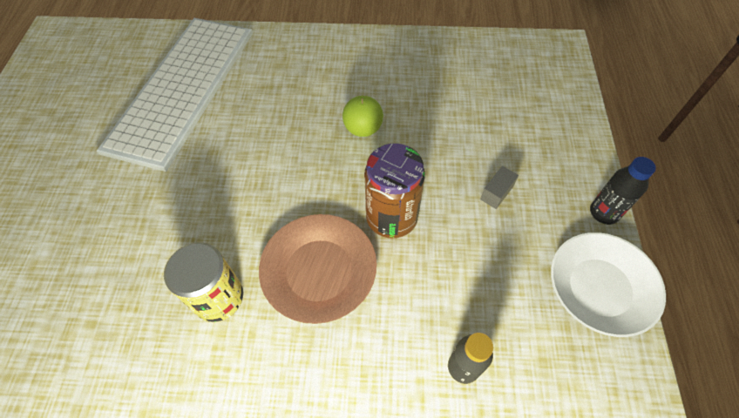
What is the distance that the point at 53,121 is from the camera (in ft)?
2.782

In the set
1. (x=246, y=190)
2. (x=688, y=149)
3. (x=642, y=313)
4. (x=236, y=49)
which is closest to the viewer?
(x=642, y=313)

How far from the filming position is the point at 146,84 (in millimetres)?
873

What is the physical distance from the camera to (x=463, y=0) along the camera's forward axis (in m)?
2.117

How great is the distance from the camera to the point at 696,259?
1.466m

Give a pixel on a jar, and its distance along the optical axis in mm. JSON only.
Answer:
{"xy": [393, 190], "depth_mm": 602}

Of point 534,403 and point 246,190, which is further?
point 246,190

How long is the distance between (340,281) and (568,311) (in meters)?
0.318

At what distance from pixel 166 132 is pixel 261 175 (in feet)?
0.626

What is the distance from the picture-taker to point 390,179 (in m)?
0.606

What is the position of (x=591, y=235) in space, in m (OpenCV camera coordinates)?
(0.328, 0.039, 0.692)

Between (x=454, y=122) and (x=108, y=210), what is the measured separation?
23.55 inches

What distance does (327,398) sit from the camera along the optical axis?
60.5 centimetres

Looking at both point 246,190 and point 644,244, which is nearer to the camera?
point 246,190

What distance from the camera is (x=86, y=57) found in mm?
930

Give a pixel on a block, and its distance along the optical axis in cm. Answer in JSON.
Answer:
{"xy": [498, 187], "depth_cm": 72.5}

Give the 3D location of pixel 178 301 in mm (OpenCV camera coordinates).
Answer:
(-275, 134, 674)

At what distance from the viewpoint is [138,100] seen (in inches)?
33.38

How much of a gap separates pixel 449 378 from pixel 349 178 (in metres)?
0.346

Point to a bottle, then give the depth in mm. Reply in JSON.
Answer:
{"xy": [471, 358], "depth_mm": 530}

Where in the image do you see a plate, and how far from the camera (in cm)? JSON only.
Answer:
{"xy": [317, 269], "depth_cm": 69.2}
